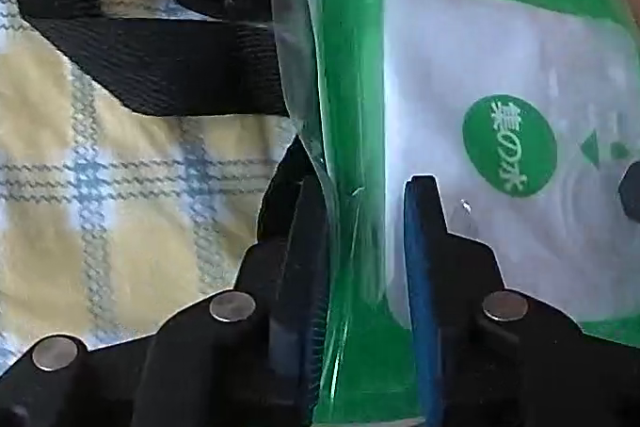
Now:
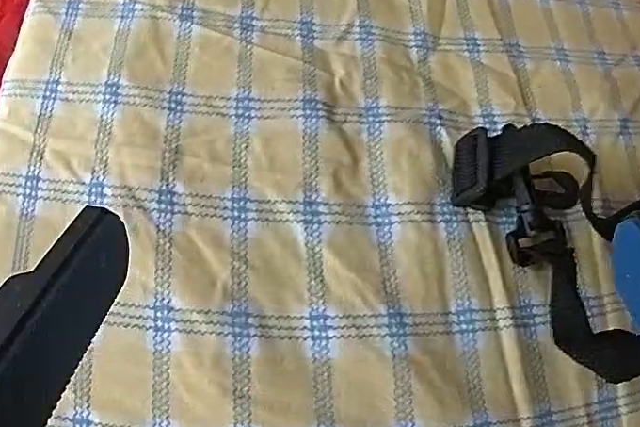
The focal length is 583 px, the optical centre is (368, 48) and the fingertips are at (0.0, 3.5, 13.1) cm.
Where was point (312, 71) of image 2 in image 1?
out of view
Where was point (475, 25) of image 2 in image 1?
out of view
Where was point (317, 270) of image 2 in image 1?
[86, 98]
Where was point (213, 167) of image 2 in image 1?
out of view
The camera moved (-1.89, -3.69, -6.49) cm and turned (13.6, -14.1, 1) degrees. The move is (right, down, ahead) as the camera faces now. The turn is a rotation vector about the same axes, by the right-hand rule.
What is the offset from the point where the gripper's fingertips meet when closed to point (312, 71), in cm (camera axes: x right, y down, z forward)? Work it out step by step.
Match in image 1: out of view, so can't triangulate
Estimated depth ≈ 26.7 cm
Right of the camera = (x − centre x) × depth / focal length = (312 − 368) × 26.7 / 583 = -2.6 cm
Down from the camera = (y − centre y) × depth / focal length = (71 − 48) × 26.7 / 583 = 1.1 cm
From the fingertips = (right, down, depth) − fingertips = (-2.6, 1.1, 26.7) − (0.0, 3.5, 13.1) = (-2.6, -2.4, 13.6) cm
If I closed now, would that point be between the fingertips? no
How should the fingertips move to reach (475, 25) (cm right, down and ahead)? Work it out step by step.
Match in image 1: out of view, so can't triangulate
Estimated depth ≈ 31.3 cm
Right of the camera = (x − centre x) × depth / focal length = (475 − 368) × 31.3 / 583 = 5.7 cm
Down from the camera = (y − centre y) × depth / focal length = (25 − 48) × 31.3 / 583 = -1.2 cm
From the fingertips = (right, down, depth) − fingertips = (5.7, -1.2, 31.3) − (0.0, 3.5, 13.1) = (5.7, -4.7, 18.2) cm
If I closed now, would that point be between the fingertips? no
